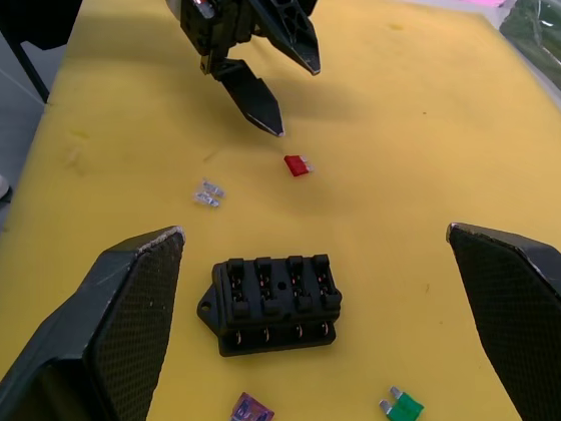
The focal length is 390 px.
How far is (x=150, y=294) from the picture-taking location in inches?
3.16

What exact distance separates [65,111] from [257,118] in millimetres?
137

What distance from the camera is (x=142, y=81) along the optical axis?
12.14 inches

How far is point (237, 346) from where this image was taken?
199mm

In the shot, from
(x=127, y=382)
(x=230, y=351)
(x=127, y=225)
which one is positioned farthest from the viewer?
(x=127, y=225)

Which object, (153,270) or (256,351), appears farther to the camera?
(256,351)

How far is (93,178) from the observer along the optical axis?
247 millimetres

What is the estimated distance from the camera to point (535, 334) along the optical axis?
0.070 meters

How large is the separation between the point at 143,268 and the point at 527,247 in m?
0.076

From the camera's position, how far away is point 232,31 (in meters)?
0.261

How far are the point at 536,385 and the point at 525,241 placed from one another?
0.027 metres

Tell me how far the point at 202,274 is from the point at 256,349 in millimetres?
53

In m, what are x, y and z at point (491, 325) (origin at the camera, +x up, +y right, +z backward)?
(-0.025, 0.046, -0.085)

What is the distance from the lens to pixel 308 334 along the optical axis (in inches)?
8.24

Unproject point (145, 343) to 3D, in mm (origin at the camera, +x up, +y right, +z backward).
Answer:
(-26, -26, -77)

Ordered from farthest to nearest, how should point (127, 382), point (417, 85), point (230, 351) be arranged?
point (417, 85), point (230, 351), point (127, 382)

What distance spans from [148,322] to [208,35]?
8.71 inches

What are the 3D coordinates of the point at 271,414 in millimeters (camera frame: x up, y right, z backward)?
(-97, -4, -187)

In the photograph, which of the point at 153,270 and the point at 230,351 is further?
the point at 230,351

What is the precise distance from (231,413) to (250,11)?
9.07 inches

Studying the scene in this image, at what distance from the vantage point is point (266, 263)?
0.683 ft

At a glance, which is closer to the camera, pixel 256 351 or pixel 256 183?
pixel 256 351

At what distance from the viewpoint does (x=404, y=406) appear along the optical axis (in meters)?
0.202
